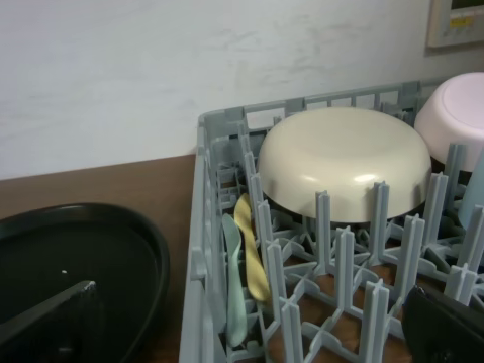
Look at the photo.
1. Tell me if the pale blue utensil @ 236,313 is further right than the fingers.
Nope
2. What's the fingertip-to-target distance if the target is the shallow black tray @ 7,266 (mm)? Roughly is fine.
My estimate: 422 millimetres.
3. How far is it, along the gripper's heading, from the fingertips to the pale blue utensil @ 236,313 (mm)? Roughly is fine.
122 millimetres more.
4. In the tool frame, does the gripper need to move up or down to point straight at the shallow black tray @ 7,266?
To aim directly at the shallow black tray @ 7,266, the end effector must shift, in its own frame, down.
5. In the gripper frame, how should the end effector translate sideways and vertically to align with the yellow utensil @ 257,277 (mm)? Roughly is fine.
Aligning the claw with the yellow utensil @ 257,277 in gripper coordinates takes 3 millimetres right and 128 millimetres down.
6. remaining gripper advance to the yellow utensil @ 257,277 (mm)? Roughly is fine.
Looks like 157 millimetres.
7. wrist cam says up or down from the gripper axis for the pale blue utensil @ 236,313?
Head down to aim at the pale blue utensil @ 236,313.
